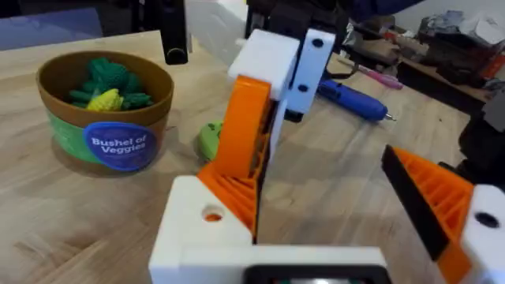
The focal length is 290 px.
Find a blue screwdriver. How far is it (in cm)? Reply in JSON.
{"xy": [355, 101], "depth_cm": 60.6}
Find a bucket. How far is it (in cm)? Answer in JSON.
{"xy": [103, 118], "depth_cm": 27.1}
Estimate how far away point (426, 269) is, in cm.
35.0
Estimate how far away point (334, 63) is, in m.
0.871
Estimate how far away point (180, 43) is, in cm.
29.3
